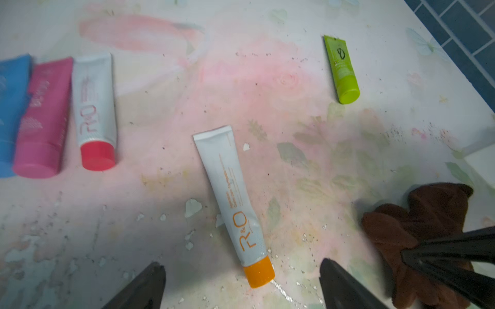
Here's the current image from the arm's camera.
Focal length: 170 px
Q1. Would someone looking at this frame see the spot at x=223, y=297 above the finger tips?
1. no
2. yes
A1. 1. no

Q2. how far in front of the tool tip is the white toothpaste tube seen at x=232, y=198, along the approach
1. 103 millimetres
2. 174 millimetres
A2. 1. 103 millimetres

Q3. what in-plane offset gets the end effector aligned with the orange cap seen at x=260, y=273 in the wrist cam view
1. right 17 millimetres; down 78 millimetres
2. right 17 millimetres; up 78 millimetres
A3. 1. right 17 millimetres; down 78 millimetres

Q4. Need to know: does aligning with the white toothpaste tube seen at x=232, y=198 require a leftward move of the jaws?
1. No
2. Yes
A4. 2. Yes

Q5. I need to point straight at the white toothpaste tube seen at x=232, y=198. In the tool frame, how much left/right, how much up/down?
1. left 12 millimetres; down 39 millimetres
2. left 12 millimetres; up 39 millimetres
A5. 1. left 12 millimetres; down 39 millimetres

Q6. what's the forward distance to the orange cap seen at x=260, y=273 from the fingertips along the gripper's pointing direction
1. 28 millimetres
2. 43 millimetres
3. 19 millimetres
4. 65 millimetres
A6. 2. 43 millimetres

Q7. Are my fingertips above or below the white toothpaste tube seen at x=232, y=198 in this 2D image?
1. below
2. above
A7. 1. below

